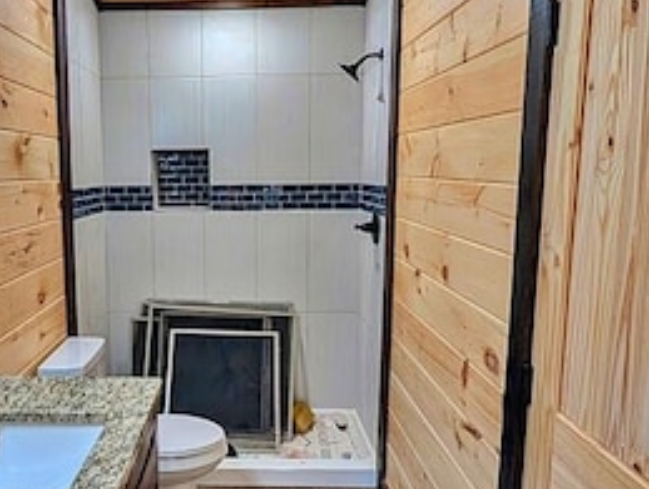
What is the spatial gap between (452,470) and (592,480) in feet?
2.59

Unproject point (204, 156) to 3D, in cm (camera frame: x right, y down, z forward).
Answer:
(-67, -47, 344)

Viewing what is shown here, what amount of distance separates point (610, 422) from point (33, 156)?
6.19 ft

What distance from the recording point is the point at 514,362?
4.91ft

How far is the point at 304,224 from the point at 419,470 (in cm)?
155

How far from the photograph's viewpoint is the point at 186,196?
3.46 meters

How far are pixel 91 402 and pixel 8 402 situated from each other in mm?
216

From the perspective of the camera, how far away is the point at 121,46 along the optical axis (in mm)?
3300

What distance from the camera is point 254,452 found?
306cm

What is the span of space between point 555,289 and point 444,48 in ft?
3.26

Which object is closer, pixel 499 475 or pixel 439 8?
pixel 499 475

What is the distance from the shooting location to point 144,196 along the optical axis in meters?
3.41

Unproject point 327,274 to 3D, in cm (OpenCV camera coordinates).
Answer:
(-2, 17, 355)

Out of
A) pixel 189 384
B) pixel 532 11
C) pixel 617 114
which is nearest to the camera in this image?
pixel 617 114

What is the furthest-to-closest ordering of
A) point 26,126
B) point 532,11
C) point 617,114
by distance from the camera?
1. point 26,126
2. point 532,11
3. point 617,114

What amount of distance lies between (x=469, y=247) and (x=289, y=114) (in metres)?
1.85

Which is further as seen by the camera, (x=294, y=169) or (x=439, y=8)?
(x=294, y=169)

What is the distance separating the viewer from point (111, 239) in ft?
11.2

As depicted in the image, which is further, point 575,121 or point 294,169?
point 294,169

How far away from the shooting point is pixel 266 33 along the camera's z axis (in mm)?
3371

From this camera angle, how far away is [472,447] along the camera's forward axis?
1792 mm

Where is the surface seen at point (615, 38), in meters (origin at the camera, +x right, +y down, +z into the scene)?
(0.47, -0.34, 1.18)

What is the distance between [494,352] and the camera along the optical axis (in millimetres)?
1641
